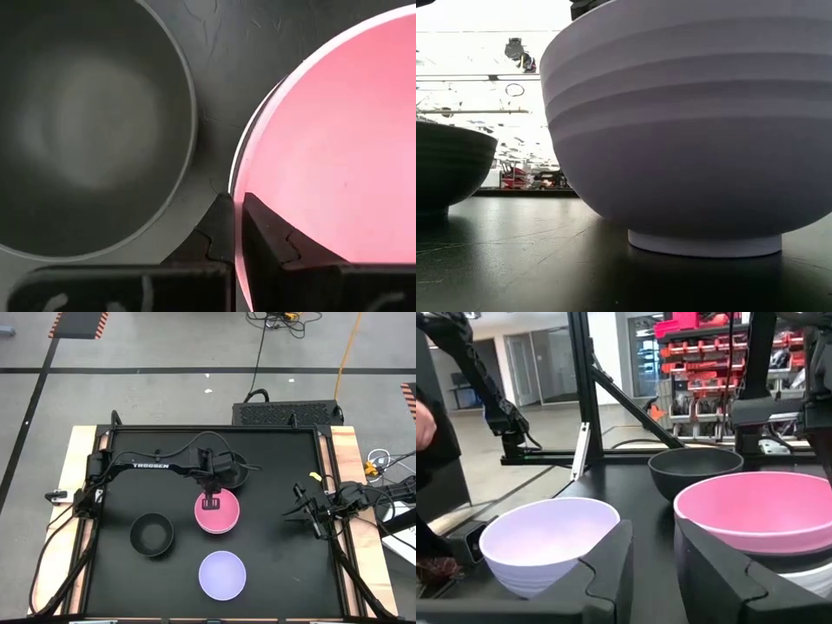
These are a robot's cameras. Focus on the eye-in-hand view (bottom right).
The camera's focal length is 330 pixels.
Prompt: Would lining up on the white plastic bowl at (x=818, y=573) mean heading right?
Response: Yep

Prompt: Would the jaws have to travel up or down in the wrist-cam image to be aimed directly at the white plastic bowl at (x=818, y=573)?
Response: down

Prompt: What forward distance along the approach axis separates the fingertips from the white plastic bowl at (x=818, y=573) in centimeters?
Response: 11.5

